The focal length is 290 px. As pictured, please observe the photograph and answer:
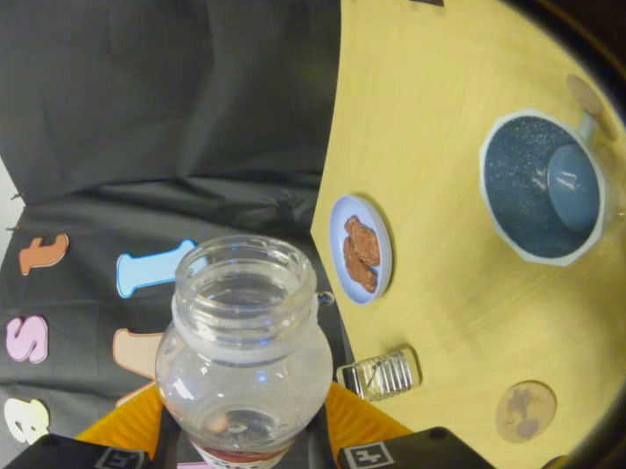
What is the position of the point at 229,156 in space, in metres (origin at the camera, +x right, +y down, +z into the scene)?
(-0.278, -0.324, 0.954)

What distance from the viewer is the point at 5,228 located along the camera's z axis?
37.56 inches

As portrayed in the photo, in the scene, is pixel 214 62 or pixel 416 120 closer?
pixel 416 120

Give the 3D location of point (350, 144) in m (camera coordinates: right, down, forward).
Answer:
(0.075, -0.187, 0.500)

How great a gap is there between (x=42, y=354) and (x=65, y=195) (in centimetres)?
82.6

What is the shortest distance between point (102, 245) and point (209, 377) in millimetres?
1035

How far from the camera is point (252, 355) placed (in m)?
0.072

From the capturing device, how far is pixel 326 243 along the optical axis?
67.3cm

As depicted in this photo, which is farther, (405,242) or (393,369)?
(405,242)

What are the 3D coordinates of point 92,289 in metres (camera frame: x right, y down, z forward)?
(-0.694, 0.185, 0.702)

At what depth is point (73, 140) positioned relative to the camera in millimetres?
759

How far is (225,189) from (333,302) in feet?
1.906

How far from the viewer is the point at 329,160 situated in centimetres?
60.9

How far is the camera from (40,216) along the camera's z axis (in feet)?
2.941

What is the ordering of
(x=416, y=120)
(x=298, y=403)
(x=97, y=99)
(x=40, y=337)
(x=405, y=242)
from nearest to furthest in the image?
(x=298, y=403)
(x=416, y=120)
(x=405, y=242)
(x=40, y=337)
(x=97, y=99)

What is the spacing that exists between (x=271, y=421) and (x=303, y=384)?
0.019 metres

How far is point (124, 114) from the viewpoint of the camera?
74.9 cm

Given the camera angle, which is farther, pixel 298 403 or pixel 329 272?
pixel 329 272

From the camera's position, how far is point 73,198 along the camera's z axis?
3.047 feet

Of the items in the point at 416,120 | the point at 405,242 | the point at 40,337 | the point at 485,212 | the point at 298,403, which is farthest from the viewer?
the point at 40,337

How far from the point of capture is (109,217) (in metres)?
0.895

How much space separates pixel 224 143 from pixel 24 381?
1169mm

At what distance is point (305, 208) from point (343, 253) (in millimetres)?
446
